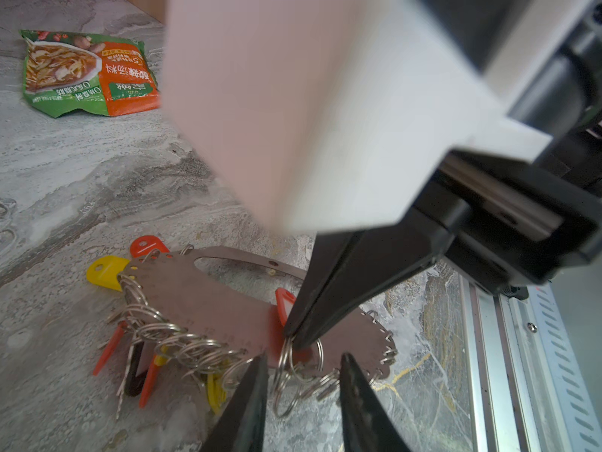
Compute the depth of the point at <25, 214> in camera coordinates.

Roughly 19.5cm.

The point at <132, 54> is how far from the red-tagged key near <283, 303>?

Roughly 36.2cm.

Depth-wise, how much farther is the point at <132, 54> than the point at <24, 180>?

Roughly 11.2cm.

Depth to the point at <37, 281>, please.

Roughly 17.3cm.

the camera and the red-tagged key near <283, 303> more than 20cm apart?

Nope.

